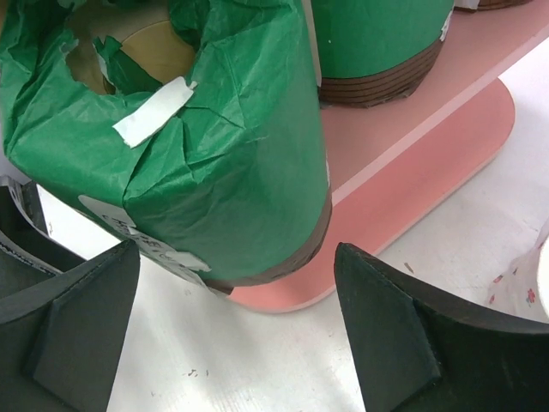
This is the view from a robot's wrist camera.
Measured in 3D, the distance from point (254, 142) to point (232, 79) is 0.7 inches.
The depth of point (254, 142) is 4.0 inches.
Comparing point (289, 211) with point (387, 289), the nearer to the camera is point (387, 289).
